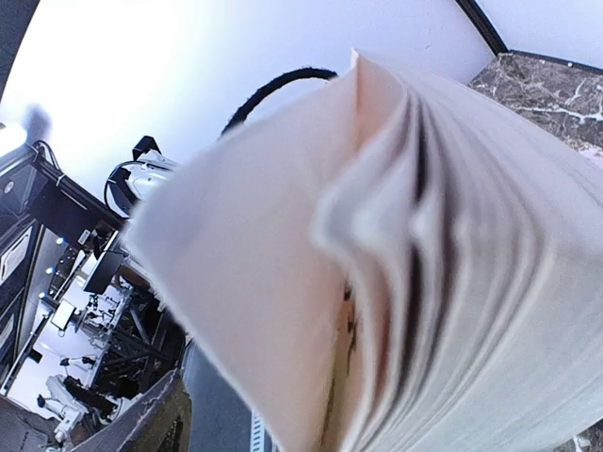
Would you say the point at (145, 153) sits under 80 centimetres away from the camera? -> Yes
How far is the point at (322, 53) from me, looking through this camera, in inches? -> Approximately 24.6 inches.
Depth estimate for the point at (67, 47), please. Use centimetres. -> About 55.4 centimetres from the camera.
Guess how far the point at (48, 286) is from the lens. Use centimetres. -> Somewhere near 286.8 centimetres.
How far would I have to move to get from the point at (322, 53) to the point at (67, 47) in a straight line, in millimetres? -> That's roughly 606 millimetres.
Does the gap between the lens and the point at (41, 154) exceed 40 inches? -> No
